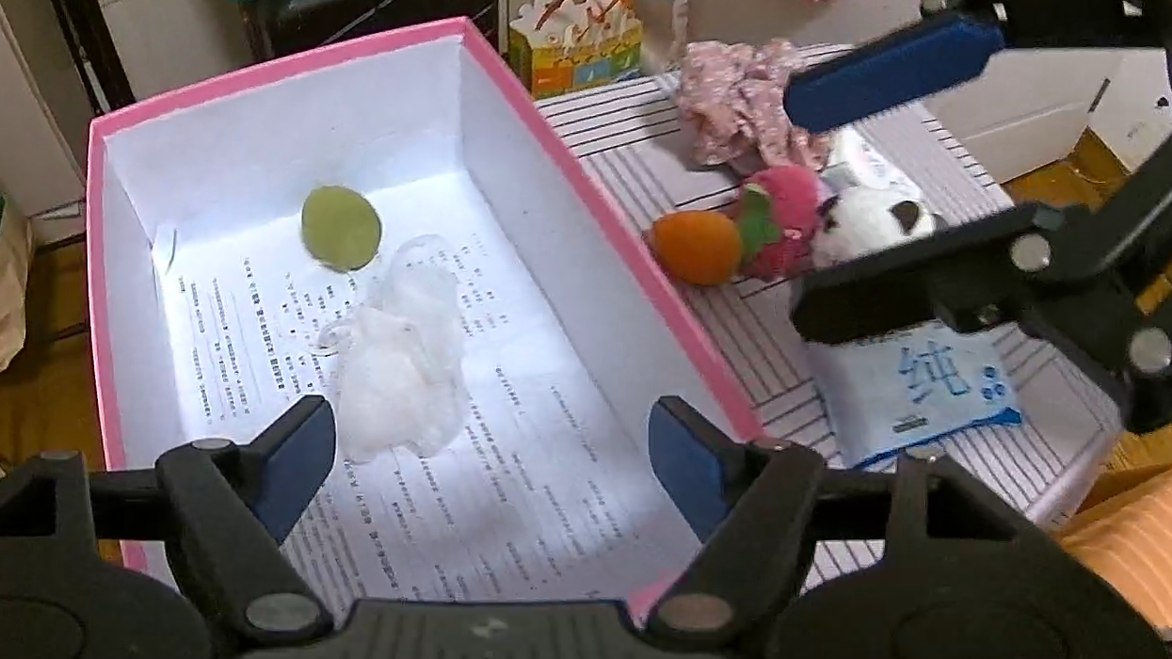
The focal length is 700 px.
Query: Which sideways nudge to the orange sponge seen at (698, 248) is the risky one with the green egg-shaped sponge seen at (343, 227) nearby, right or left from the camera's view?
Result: left
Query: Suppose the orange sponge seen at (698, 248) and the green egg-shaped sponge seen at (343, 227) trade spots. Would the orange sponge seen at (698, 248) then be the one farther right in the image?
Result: no
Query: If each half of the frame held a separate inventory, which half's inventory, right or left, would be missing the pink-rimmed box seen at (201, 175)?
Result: right
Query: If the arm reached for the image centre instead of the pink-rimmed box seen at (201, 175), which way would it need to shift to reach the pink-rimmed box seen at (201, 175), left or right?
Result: left
